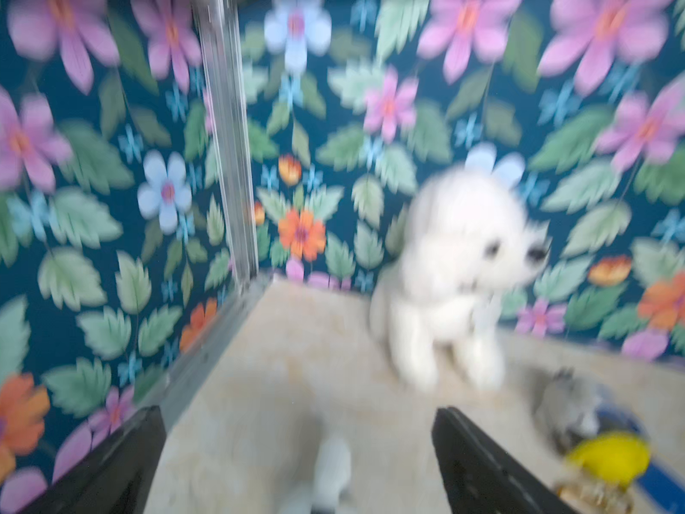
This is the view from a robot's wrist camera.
the point at (489, 389) depth - 342 millimetres.
the point at (307, 157) distance from lens - 410 millimetres.
the point at (462, 419) compared to the point at (211, 247), nearer - The point at (462, 419).
